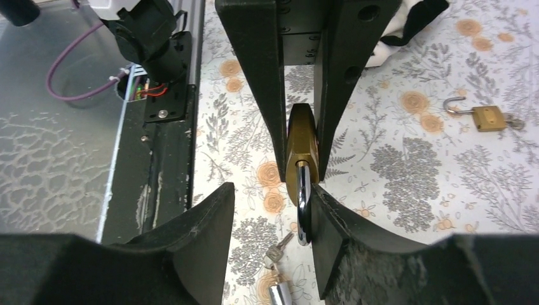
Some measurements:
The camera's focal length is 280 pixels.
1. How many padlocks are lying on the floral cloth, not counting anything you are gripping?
There is one padlock lying on the cloth.
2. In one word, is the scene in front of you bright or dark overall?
Bright
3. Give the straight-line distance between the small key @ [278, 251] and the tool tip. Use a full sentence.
Measured from the fingertips, the small key @ [278, 251] is 21.6 cm away.
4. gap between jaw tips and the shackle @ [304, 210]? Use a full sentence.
The gap between the jaw tips and the shackle @ [304, 210] is about 2.9 cm.
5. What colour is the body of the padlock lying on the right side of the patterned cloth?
The padlock's body is a brassy gold colour.
